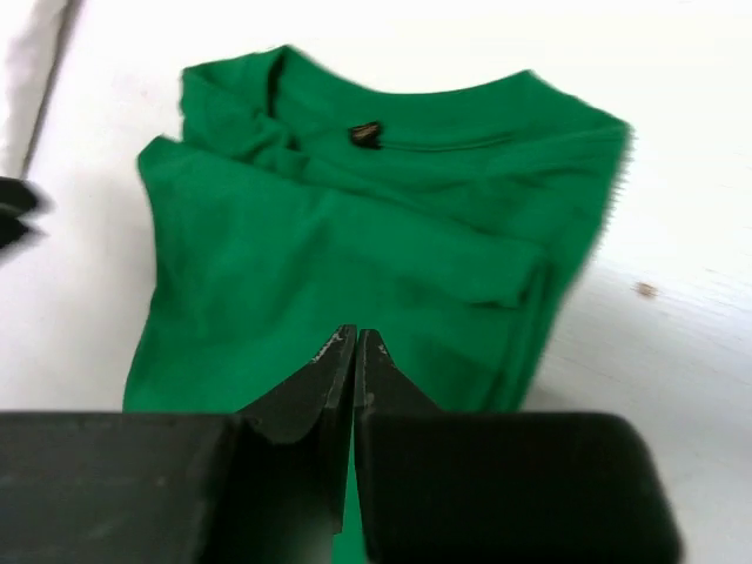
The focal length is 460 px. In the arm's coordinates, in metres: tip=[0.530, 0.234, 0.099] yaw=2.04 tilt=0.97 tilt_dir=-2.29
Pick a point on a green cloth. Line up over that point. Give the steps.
Green cloth: pixel (444, 240)
Where the gripper would land: (442, 322)
Error right in the picture ≈ 0.002 m
Error up in the picture ≈ 0.038 m
Picture right, in the arm's axes = (cos(yaw), sin(yaw)) = (cos(2.04), sin(2.04)) = (-0.452, 0.892)
Picture up, in the arm's axes = (-sin(yaw), cos(yaw)) = (-0.892, -0.452)
Move = error right × picture right + error up × picture up = 0.002 × (-0.452, 0.892) + 0.038 × (-0.892, -0.452) = (-0.035, -0.015) m
New position = tip + move = (0.530, 0.234) + (-0.035, -0.015) = (0.495, 0.219) m
Length of the move = √((-0.035)² + (-0.015)²) = 0.038 m
Lined up before moving (within 0.02 m)? 0.038 ≥ 0.02, so no
